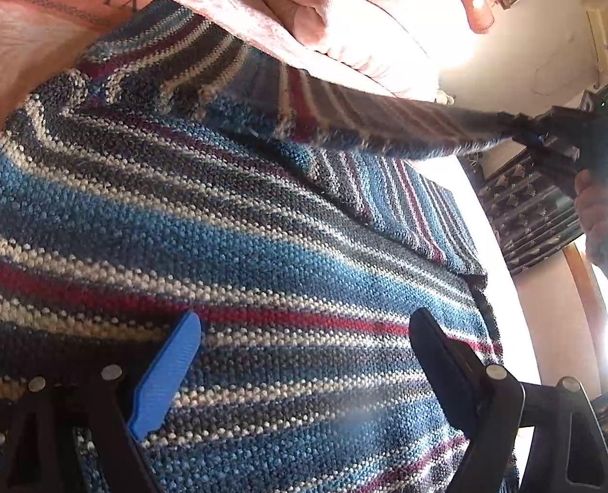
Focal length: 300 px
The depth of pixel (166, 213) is 136 millimeters.
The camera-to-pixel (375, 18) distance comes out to 464 millimeters.
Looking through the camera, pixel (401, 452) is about 167 millimeters away.
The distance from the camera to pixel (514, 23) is 1240 millimeters.
